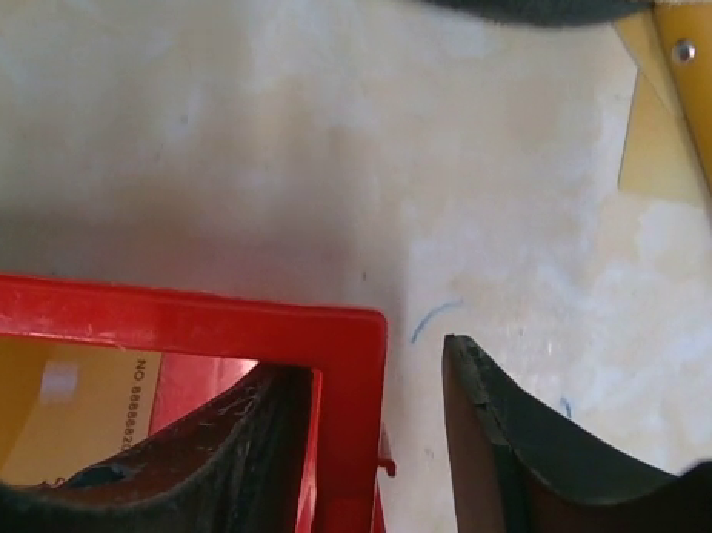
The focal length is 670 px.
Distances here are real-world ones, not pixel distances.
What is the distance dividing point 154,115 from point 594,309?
13.6 cm

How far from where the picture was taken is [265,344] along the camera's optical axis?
0.112 metres

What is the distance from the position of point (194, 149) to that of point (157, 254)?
0.100 feet

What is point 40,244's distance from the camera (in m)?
0.186

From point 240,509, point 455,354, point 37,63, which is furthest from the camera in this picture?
point 37,63

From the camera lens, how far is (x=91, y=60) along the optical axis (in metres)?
0.184

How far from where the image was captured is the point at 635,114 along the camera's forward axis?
0.615 feet

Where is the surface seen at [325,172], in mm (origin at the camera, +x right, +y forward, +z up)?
(-8, 187, 26)

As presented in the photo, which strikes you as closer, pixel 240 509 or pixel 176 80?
pixel 240 509

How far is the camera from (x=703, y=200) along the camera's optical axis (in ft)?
0.620

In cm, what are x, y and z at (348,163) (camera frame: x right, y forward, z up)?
(-0.2, 18.7, 2.9)

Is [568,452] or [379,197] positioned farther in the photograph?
[379,197]

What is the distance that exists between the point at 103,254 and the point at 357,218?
7.0cm

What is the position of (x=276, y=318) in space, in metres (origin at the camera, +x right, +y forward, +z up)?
(-0.013, 0.111, -0.009)

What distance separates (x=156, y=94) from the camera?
185 mm

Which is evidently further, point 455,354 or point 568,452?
point 455,354

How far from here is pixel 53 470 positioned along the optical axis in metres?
0.181

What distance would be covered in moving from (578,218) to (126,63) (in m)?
0.134

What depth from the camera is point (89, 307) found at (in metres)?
0.111

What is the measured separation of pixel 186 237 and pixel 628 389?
13.4 cm

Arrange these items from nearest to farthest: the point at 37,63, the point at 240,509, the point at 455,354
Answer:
1. the point at 240,509
2. the point at 455,354
3. the point at 37,63

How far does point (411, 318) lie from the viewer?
189 millimetres

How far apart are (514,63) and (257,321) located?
11.8 cm
